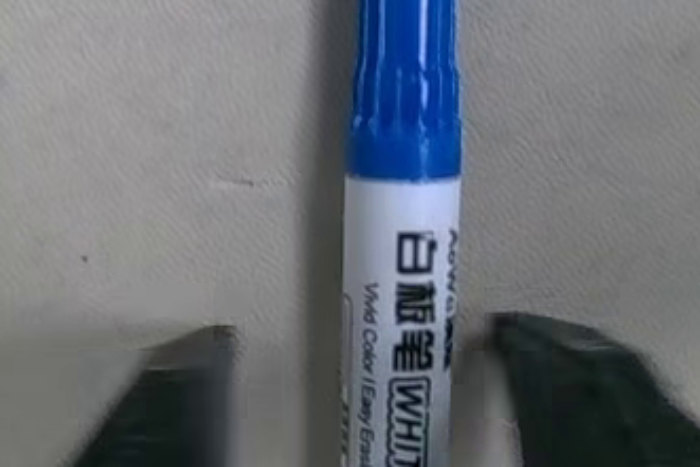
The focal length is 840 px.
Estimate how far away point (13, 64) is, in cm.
9.5
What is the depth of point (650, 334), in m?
0.109
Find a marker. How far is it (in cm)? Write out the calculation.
Position in the image: (400, 218)
Opposite edges: (343, 313), (453, 316)
Size in pixels = sqrt((453 - 343)**2 + (316 - 313)**2) = 110 px
Actual size ~ 1.3 cm
Depth = focal length * actual size / size in pixels = 840 * 1.3 / 110 = 9.9 cm
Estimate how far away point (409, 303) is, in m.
0.094
